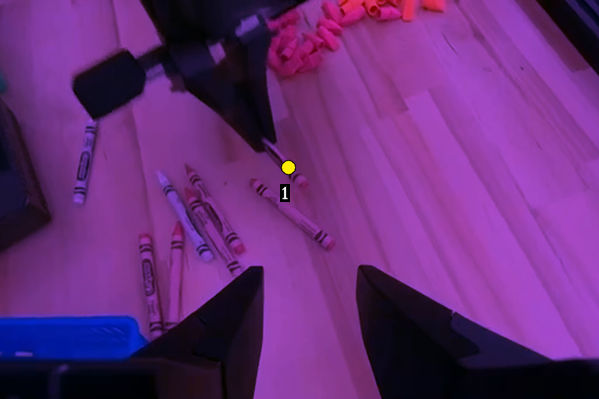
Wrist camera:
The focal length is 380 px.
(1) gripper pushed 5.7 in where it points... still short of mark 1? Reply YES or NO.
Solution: YES
